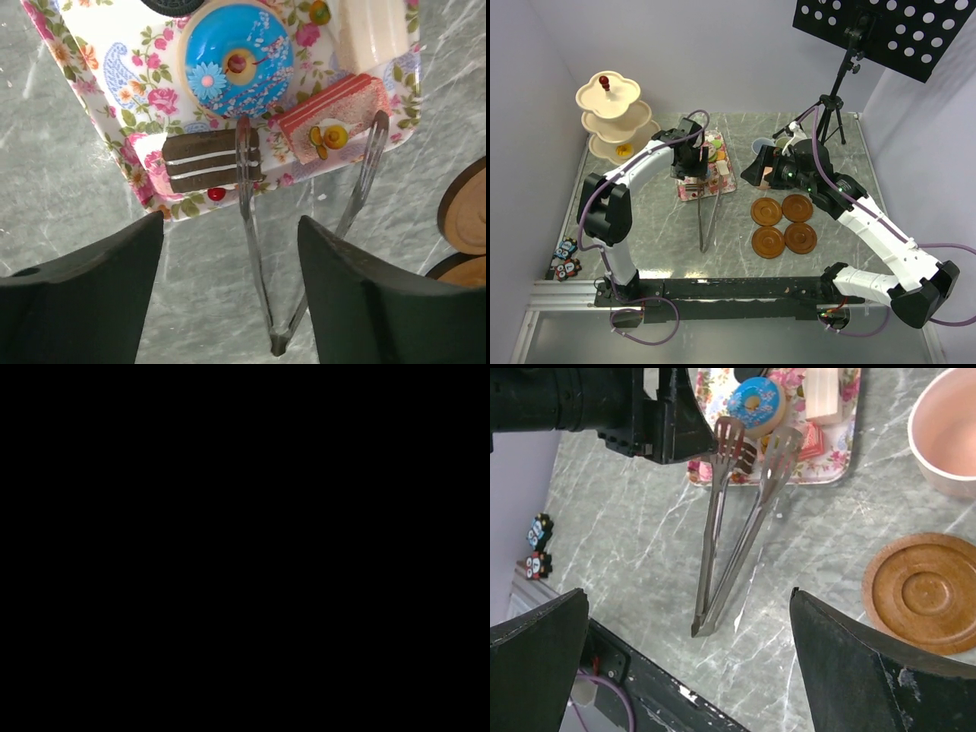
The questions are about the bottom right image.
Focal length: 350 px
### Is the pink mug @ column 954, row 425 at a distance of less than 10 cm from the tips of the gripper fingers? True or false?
false

